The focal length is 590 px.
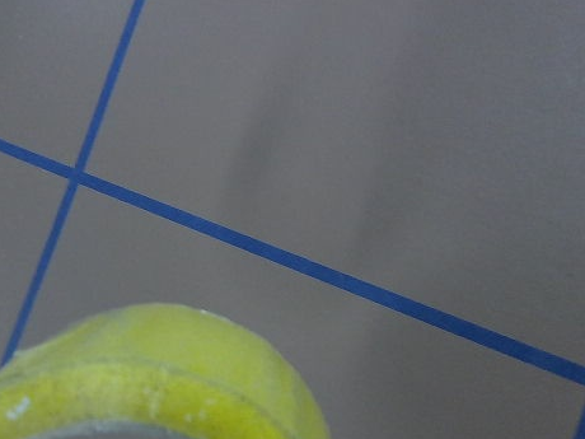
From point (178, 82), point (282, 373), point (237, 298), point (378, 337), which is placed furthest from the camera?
point (178, 82)

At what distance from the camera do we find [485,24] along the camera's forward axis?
15.36 inches

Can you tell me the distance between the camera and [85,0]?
498 millimetres

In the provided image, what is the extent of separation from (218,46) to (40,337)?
267 mm

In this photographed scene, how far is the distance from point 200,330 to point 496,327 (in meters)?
0.273

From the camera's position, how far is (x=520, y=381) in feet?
1.138

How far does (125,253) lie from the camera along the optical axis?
442 millimetres

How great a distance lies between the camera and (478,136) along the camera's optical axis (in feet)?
1.243

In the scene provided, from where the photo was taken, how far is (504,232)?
1.195ft

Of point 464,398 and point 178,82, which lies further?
point 178,82

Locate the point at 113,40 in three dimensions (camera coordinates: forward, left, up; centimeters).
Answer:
(48.1, 14.8, 14.9)

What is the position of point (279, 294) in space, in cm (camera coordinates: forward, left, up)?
(40.0, 0.9, -5.1)

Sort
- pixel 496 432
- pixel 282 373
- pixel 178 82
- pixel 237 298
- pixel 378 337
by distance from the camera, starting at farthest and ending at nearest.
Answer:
pixel 178 82, pixel 237 298, pixel 378 337, pixel 496 432, pixel 282 373

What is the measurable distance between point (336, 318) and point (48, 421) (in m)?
0.296

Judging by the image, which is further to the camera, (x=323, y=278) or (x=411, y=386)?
(x=323, y=278)

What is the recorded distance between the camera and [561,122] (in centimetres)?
36.5

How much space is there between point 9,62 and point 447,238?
405mm

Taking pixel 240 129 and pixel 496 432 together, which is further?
pixel 240 129

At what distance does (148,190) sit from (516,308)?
0.271m

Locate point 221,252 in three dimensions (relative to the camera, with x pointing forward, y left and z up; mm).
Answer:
(418, 51, -24)

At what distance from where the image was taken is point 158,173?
44.6 centimetres

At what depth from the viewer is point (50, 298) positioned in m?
0.456

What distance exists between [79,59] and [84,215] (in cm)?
13.6
